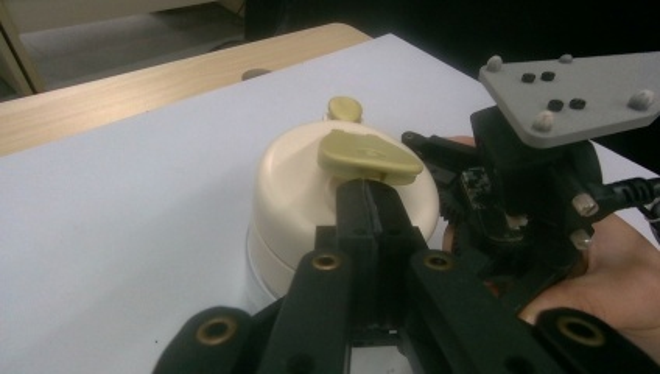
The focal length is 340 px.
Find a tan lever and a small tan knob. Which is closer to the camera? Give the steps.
Tan lever: at (371, 153), depth ≈ 11.1 cm
Small tan knob: at (344, 108), depth ≈ 17.5 cm
Compare the depths: 11.1 < 17.5
Answer: tan lever
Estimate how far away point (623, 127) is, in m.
0.102
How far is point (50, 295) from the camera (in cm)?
19.3
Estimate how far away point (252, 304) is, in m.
0.211
